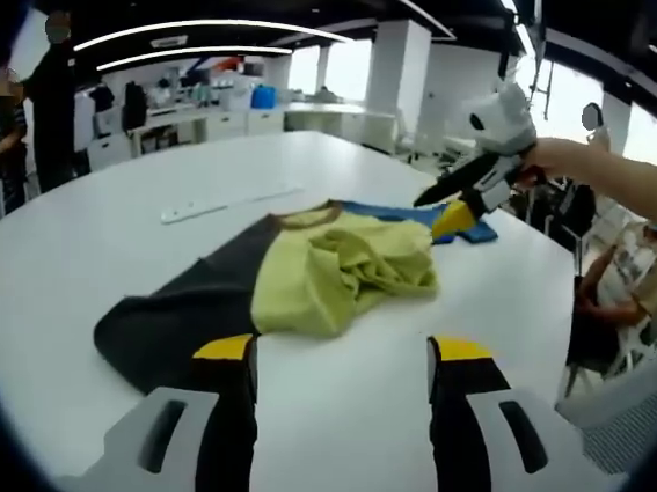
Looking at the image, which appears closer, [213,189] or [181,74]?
[213,189]

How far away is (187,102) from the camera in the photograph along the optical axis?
13.459 ft

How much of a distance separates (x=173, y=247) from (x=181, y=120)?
2113 mm

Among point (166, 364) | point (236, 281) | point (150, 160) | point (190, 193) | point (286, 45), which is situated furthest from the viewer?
point (286, 45)

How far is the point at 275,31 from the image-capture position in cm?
423.7

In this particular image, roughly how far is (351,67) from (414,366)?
5.95 metres

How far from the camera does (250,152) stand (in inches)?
28.61

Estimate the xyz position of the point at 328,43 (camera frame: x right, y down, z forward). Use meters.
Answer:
(-0.071, -4.996, 4.572)

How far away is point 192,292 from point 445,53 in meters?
5.50

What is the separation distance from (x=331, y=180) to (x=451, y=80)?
4.83m

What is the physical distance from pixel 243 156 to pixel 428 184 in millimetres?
549

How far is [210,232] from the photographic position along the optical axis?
0.35 meters

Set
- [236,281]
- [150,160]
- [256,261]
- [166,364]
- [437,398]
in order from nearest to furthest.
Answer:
[437,398], [166,364], [236,281], [256,261], [150,160]

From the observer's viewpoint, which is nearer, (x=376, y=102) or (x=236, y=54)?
(x=376, y=102)

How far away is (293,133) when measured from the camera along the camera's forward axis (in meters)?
1.03

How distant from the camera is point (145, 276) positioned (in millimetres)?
257

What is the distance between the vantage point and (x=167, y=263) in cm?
28.4

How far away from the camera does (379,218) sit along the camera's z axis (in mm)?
425

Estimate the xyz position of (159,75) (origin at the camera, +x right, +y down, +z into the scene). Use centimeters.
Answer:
(-395.1, -378.7, 357.4)

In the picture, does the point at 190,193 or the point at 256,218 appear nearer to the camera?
the point at 256,218

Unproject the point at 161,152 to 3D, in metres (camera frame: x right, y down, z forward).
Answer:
(-0.644, -0.347, 0.733)

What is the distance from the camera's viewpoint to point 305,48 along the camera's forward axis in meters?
4.91

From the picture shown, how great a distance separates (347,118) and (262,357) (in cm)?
305.7
